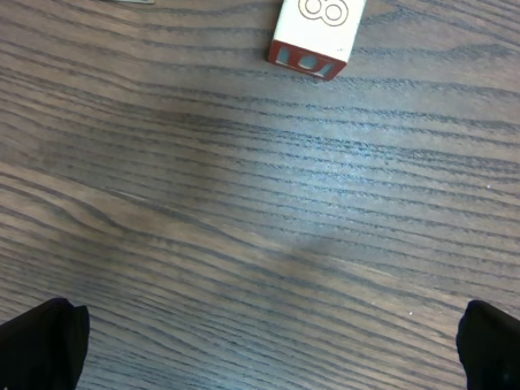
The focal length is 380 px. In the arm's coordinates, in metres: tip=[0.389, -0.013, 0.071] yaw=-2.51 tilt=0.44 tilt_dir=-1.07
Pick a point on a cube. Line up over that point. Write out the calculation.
Cube: pixel (322, 8)
Where the gripper would land: (246, 260)
Gap right in the image ≈ 0.027 m
Gap up in the image ≈ 0.102 m
Image right, in the arm's axes = (cos(yaw), sin(yaw)) = (cos(-2.51), sin(-2.51)) = (-0.807, -0.590)
Image up, in the arm's axes = (-sin(yaw), cos(yaw)) = (0.590, -0.807)
Move = gap right × image right + gap up × image up = 0.027 × (-0.807, -0.590) + 0.102 × (0.590, -0.807) = (0.038, -0.098) m
Target = tip + move = (0.389, -0.013) + (0.038, -0.098) = (0.427, -0.111) m
Length of the move = √(0.038² + (-0.098)²) = 0.105 m
Lined up to begin with (within 0.02 m)? 0.105 ≥ 0.02, so no
